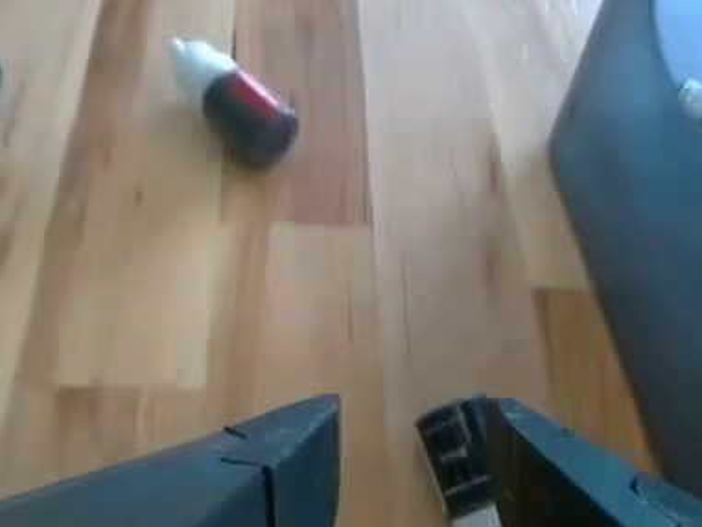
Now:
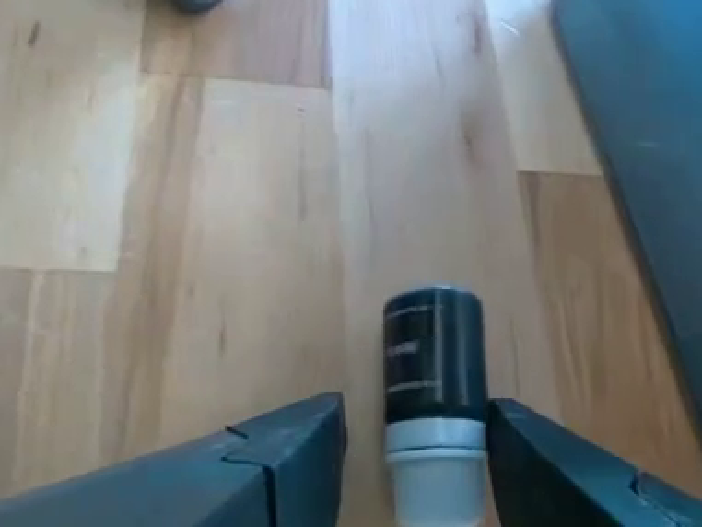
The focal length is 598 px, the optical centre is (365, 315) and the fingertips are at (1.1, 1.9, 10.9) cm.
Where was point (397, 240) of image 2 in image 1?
[430, 355]
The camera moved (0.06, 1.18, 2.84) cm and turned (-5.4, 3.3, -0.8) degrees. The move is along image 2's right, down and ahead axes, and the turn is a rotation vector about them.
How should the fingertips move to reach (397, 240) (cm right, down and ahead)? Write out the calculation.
In image 1: (430, 355)
Lens distortion: small
Without the rotation = (430, 355) rotated by (5.4, -3.3, 0.8) degrees = (395, 299)
Disparity in y = 299 - 240 = 59 px
Pixels from centre = 299 - 315 = -16 px
Depth = (focal length * move down - pixels from centre * move ahead) / disparity = (598 * 1.18 - (-16) * 2.84) / 59 = (705.64 - (-45.44)) / 59 = 751.08 / 59 = 12.7 cm
Right of the camera = (x - centre x) * depth / focal length = (397 - 365) * 12.7 / 598 = 0.7 cm
Down from the camera = (y - centre y) * depth / focal length = (240 - 315) * 12.7 / 598 = -1.6 cm
Offset = (right, down, depth) - fingertips = (0.7, -1.6, 12.7) - (1.1, 1.9, 10.9) = (-0.4, -3.5, 1.8) cm
Between the fingers? no
